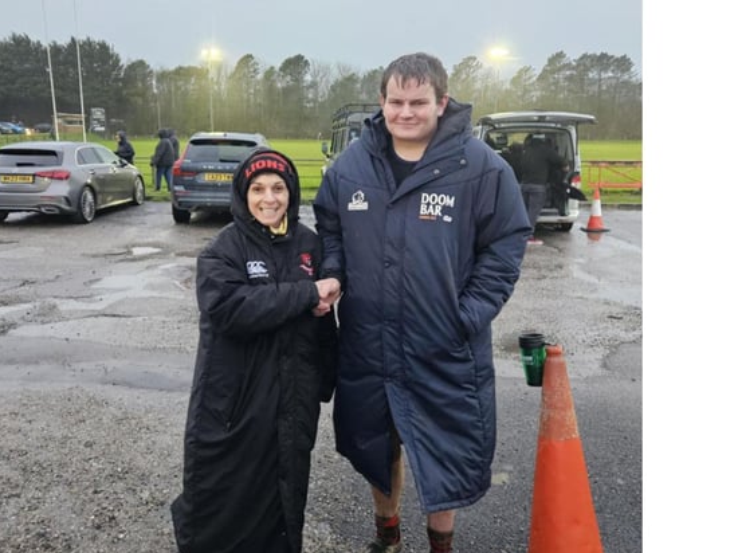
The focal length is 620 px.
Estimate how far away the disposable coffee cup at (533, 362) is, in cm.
233.8
